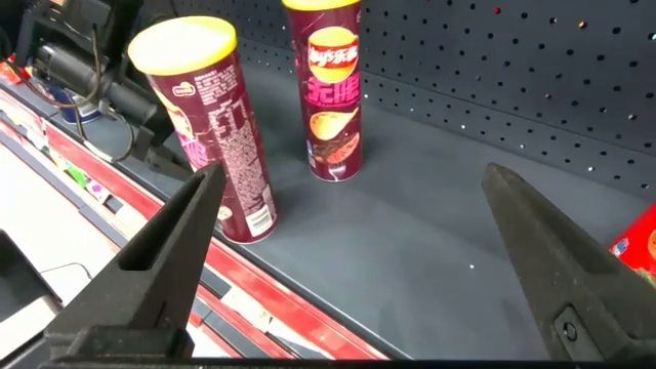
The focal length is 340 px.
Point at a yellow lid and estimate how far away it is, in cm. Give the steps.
Position in the image: (180, 45)
Edge pixels: (130, 58), (234, 32)
Size in pixels = sqrt((234 - 130)^2 + (58 - 32)^2) = 107 px
Actual size ≈ 6.4 cm
Depth = focal length * actual size / size in pixels = 340 * 6.4 / 107 = 20.3 cm
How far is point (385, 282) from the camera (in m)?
0.311
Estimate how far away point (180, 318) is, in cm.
9.0
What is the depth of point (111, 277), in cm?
7.6
